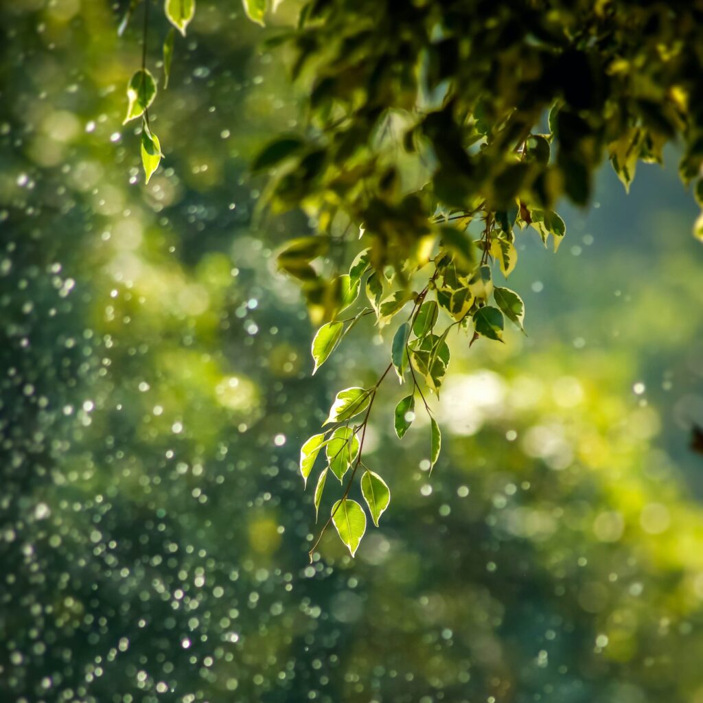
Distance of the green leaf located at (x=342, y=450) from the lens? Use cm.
Approximately 96.6 cm.

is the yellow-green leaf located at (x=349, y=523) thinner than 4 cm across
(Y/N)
Y

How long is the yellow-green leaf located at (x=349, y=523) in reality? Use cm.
Probably 4.7 cm.

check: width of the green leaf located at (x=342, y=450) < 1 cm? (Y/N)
N

